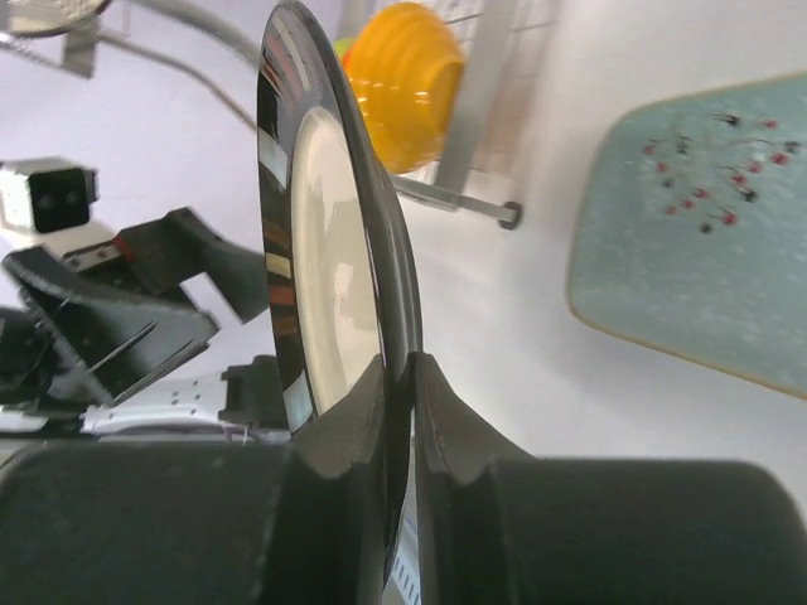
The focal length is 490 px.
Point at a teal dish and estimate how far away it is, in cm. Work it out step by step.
Position in the image: (687, 270)
Opposite edges: (687, 97), (687, 358)
Apparent span = 358 - 97 = 261 px
True span ≈ 14.0 cm
Depth = focal length · true span / apparent span = 490 · 14.0 / 261 = 26.3 cm
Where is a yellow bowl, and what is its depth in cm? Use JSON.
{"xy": [407, 62], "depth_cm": 34.7}
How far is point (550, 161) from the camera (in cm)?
38.1
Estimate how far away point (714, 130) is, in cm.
25.5
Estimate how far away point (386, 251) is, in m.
0.12
